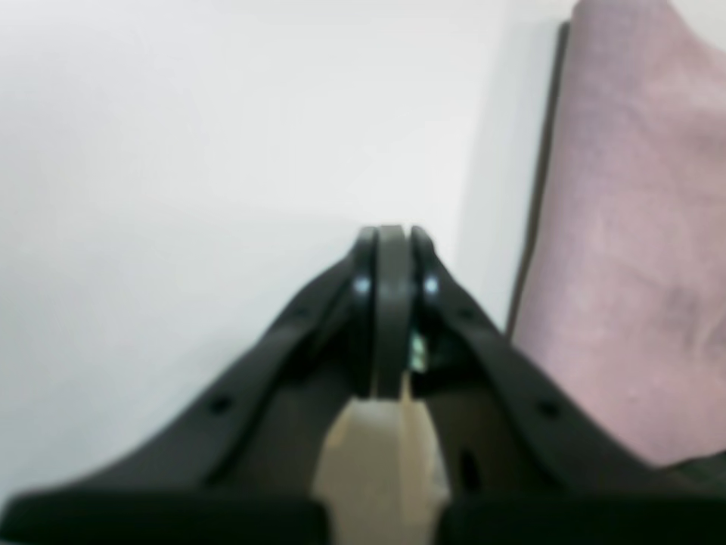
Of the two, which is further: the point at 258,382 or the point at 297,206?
the point at 297,206

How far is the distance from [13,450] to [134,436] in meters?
0.025

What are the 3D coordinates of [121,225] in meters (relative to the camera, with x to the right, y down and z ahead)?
(-0.056, -0.011, 0.098)

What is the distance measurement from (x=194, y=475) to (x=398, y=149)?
0.095 m

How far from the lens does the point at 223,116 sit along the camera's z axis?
3.99 inches

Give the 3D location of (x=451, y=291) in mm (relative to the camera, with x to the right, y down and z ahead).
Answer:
(20, 4, 93)

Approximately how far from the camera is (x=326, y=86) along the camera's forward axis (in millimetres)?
108

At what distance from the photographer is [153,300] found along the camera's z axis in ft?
0.340

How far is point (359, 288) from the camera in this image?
0.311 ft

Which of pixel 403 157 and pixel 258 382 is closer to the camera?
pixel 258 382

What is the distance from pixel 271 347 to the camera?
3.02 inches

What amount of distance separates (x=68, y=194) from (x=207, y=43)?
0.152 ft

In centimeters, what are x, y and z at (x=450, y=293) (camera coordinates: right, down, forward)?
(2.0, 0.5, 9.2)

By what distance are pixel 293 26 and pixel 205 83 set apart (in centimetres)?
2.6

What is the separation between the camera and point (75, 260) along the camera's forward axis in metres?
0.097

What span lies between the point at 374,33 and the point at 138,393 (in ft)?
0.366

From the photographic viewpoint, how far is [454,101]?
121 mm

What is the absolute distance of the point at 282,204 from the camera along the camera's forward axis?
0.359ft

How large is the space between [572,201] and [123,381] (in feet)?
0.469

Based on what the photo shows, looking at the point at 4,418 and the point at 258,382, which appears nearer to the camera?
the point at 258,382

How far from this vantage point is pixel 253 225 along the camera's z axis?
108mm
